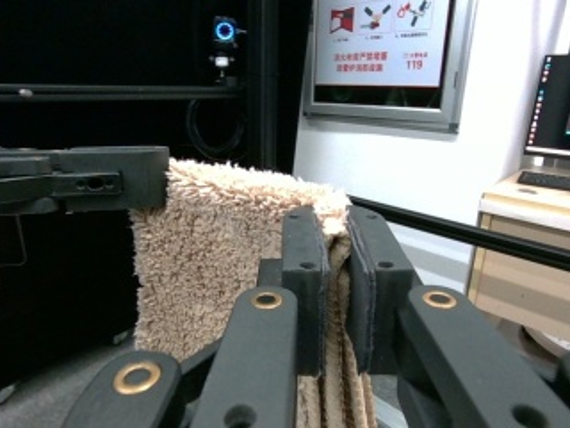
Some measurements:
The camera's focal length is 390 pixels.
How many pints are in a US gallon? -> There are 8 US pints in a US gallon.
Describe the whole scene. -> A dark gripper in the foreground pinches a fluffy beige cloth, while another dark gripper holds it at the left. Behind them are a black backdrop with a blue-lit camera-like device and a white wall with a framed sign. A desk with a monitor and keyboard stands at the right.
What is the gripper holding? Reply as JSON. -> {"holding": "beige fluffy towel"}
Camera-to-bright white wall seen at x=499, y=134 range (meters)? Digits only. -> 1.18
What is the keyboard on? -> The keyboard is on the light wooden desk, in front of the monitor.
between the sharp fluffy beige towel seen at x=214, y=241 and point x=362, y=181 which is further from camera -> point x=362, y=181
